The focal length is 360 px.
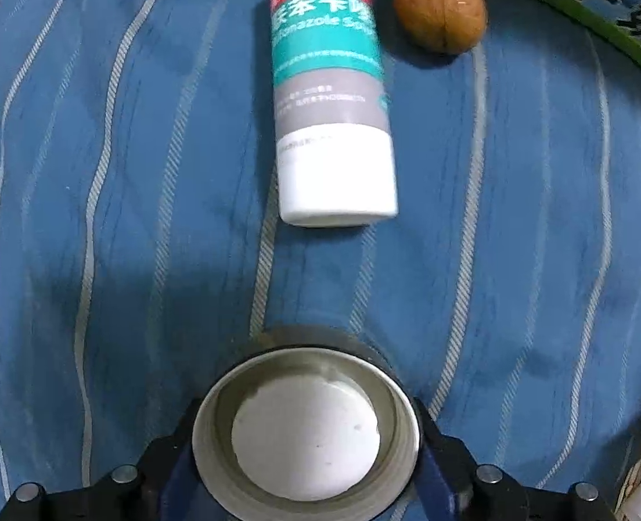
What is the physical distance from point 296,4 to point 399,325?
4.44 inches

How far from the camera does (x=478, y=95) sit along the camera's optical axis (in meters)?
0.117

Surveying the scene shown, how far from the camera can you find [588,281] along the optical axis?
0.117 meters

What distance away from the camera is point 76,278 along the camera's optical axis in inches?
4.34

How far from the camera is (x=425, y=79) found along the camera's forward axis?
0.383ft

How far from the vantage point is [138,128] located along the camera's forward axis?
109 millimetres

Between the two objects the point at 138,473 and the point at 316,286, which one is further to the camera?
the point at 316,286

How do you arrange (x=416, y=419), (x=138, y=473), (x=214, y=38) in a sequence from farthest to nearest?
1. (x=214, y=38)
2. (x=416, y=419)
3. (x=138, y=473)

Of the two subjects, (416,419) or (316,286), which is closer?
(416,419)

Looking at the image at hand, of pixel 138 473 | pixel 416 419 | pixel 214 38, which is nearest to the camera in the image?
pixel 138 473

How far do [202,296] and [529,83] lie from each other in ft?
0.496

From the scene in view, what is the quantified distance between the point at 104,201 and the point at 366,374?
0.105 m

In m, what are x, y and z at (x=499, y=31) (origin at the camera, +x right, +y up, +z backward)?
(0.074, 0.098, -0.112)

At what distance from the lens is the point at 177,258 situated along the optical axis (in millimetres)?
113

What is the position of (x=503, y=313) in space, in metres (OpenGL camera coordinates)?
(0.064, -0.017, -0.113)

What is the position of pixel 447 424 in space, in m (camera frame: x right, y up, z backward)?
(0.047, -0.058, -0.115)

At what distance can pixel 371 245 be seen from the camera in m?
0.113

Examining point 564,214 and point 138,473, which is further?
point 564,214

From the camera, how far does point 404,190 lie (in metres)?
0.115

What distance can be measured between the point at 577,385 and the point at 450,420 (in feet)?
0.210

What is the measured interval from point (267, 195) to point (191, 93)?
4.8cm

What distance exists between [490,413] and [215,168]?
131 millimetres

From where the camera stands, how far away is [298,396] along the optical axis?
0.090m
